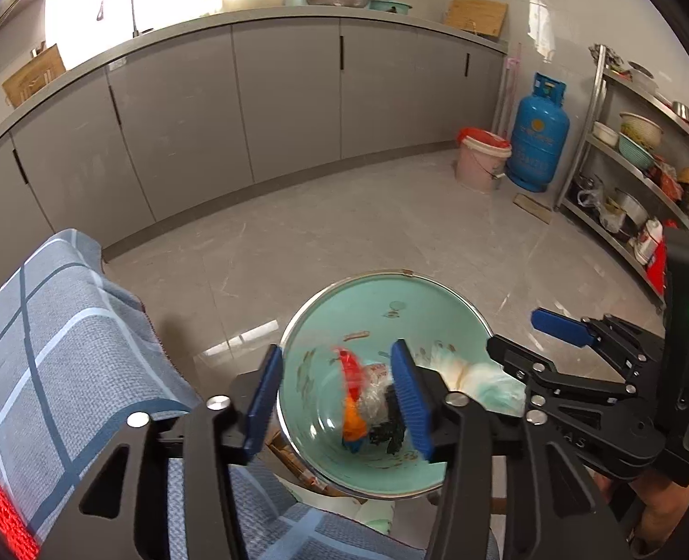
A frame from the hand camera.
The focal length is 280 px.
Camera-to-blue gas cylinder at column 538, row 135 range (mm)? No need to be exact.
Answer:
About 1033 millimetres
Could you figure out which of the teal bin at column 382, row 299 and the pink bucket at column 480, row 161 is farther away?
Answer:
The pink bucket
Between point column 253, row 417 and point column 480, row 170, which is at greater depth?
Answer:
Point column 480, row 170
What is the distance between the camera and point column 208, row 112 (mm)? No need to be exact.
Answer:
About 744 millimetres
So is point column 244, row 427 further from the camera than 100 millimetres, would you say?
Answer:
No
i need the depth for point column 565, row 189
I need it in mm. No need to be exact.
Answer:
About 1085 millimetres
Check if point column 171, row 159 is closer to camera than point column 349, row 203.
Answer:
Yes
